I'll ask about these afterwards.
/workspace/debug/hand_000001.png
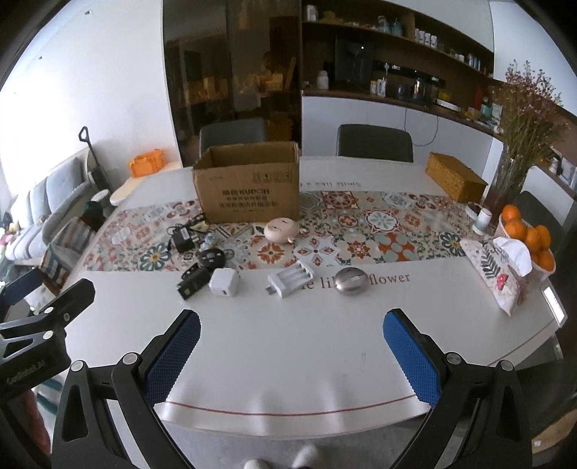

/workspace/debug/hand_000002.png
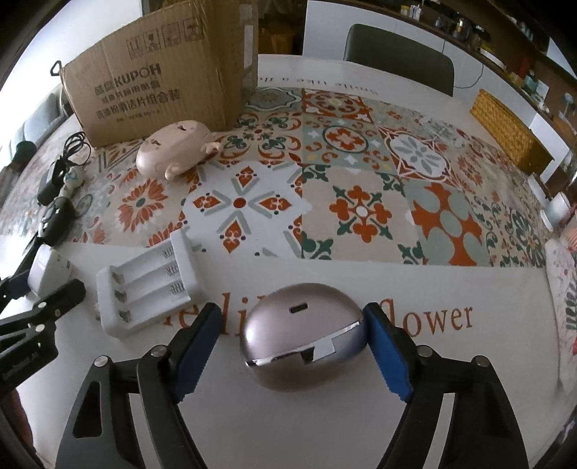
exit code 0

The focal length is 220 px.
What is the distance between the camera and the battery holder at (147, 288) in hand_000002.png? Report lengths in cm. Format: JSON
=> {"value_cm": 11.6}
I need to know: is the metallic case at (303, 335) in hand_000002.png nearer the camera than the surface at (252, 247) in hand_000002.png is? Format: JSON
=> {"value": true}
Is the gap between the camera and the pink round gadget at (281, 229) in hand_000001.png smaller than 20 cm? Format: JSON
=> {"value": false}
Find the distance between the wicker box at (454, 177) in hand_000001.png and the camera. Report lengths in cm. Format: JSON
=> {"value_cm": 60.3}
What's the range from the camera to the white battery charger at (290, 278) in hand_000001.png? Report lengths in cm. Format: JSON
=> {"value_cm": 39.7}
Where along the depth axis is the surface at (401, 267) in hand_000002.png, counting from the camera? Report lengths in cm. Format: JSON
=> {"value_cm": 14.2}
